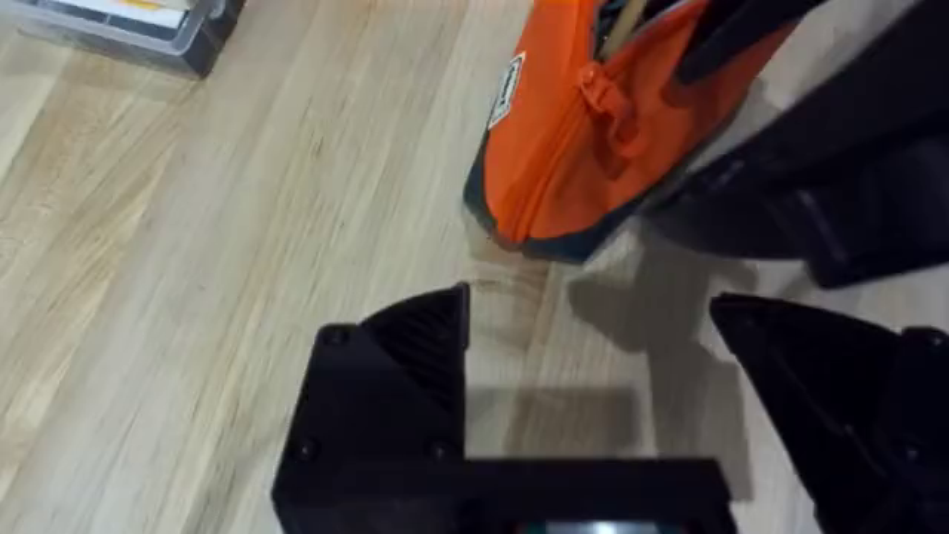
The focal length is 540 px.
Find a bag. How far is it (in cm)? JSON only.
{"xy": [598, 123], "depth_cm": 21.1}
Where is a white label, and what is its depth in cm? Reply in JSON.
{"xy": [512, 76], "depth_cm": 24.0}
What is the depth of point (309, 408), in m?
0.138
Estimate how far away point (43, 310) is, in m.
0.295
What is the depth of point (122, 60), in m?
0.335
